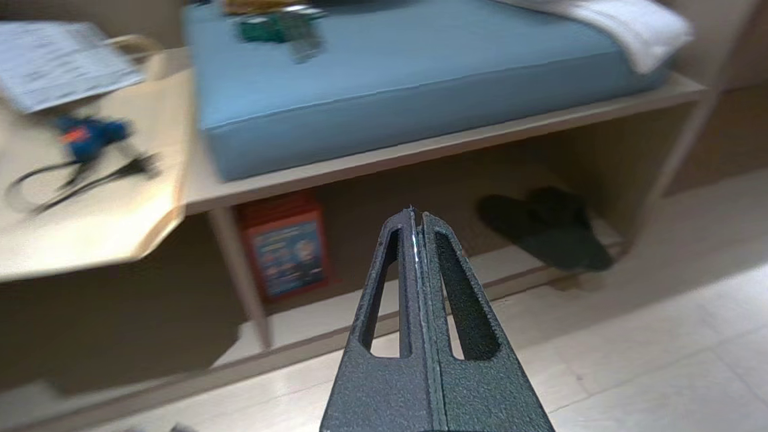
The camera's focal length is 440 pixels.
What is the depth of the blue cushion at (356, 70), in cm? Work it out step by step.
True size ≈ 58.2 cm
Endpoints: (197, 95), (602, 32)
Size in the image = √((602 - 197)² + (95 - 32)²) = 410 px
Depth = focal length · true size / size in the image = 440 · 58.2 / 410 = 62.5 cm
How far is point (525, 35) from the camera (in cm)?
64.1
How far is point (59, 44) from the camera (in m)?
0.70
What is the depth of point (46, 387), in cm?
74.0
